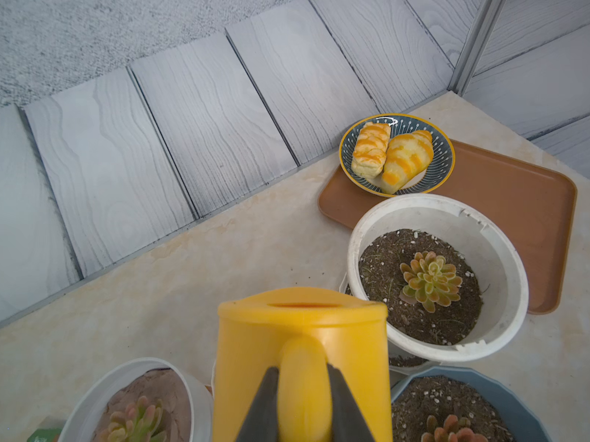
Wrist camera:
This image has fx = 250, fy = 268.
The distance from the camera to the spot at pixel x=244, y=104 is 40.3 cm.
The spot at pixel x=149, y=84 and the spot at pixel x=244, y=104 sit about 13.1 cm from each other.
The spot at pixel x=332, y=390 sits 6.7 cm from the camera.
